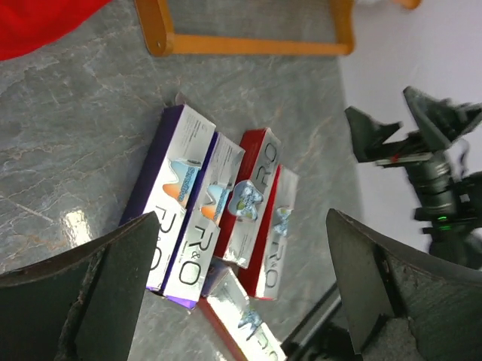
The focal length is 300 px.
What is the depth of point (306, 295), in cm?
54.2
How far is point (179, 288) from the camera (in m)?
0.302
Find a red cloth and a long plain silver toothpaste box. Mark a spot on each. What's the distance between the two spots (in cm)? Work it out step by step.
Red cloth: at (32, 24), depth ≈ 23.7 cm
Long plain silver toothpaste box: at (164, 188), depth ≈ 29.4 cm
Gap in the image plane ≈ 16.3 cm
Depth gap = 29.4 − 23.7 = 5.7 cm
Distance = √(gap in the image plane² + depth gap²) = √(16.3² + 5.7²) = 17.3 cm
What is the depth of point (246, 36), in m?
0.442
